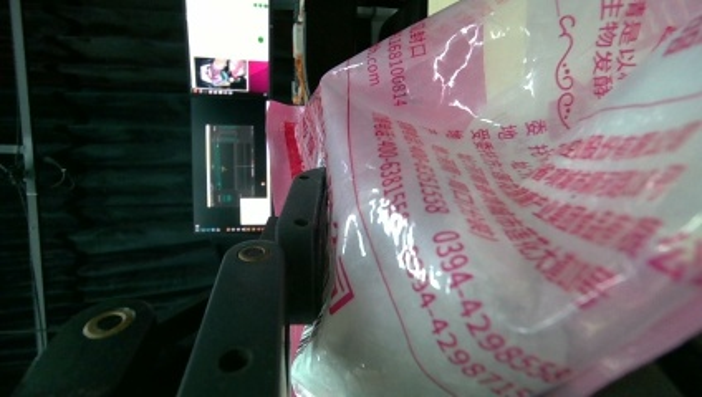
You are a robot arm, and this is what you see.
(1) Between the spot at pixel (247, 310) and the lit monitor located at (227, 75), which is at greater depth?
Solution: The more distant is the lit monitor located at (227, 75).
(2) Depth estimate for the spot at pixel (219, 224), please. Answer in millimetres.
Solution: I'd say 1659 mm.
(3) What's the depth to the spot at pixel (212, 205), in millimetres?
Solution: Estimated at 1647 mm.
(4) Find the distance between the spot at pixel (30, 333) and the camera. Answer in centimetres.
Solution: Approximately 178.8 cm.
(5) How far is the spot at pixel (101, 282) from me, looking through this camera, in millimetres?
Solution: It's 1794 mm away.
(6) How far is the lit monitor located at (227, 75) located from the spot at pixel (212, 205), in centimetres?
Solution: Close to 59.6 cm.
